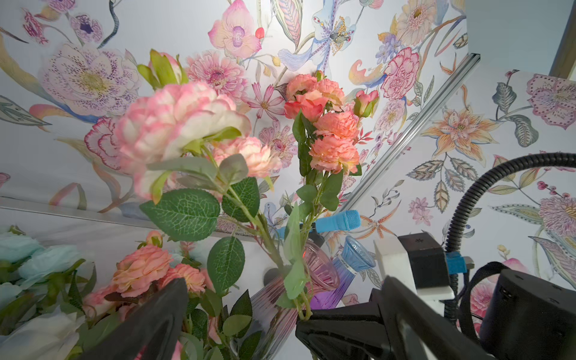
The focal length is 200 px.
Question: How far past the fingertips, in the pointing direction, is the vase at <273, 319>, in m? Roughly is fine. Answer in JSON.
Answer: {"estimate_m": 0.15}

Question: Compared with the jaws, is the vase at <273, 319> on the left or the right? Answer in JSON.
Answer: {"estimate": "left"}

